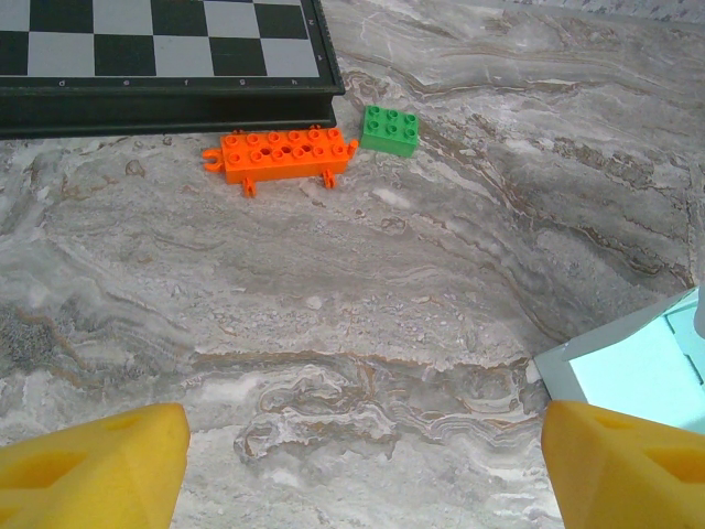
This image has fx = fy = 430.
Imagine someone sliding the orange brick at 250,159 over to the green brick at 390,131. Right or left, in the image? right
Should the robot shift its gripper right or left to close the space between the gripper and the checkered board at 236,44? left
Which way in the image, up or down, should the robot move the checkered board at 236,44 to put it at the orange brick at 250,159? down
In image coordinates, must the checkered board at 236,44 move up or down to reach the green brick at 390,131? down
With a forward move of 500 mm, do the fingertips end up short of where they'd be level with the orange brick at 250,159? no
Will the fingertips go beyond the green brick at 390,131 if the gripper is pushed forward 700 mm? yes
